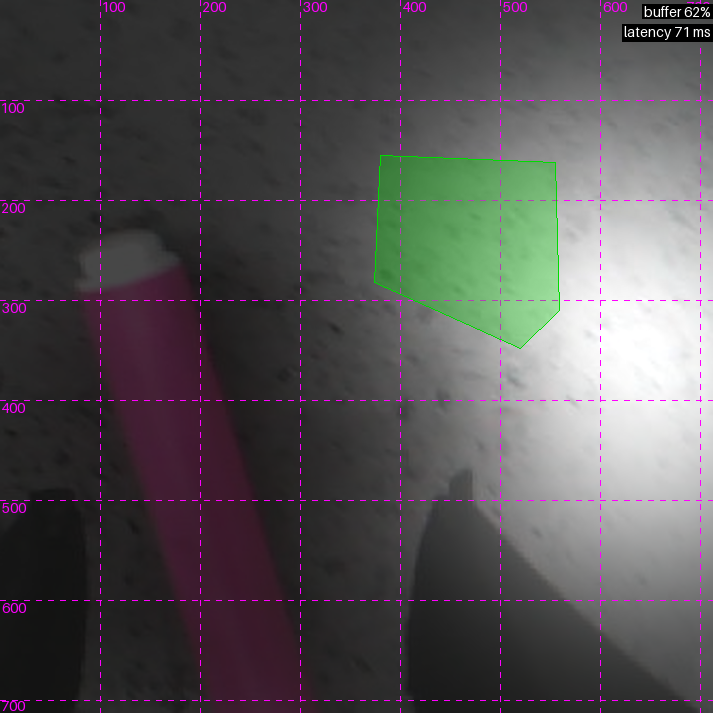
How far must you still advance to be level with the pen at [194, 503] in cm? 3.4 centimetres
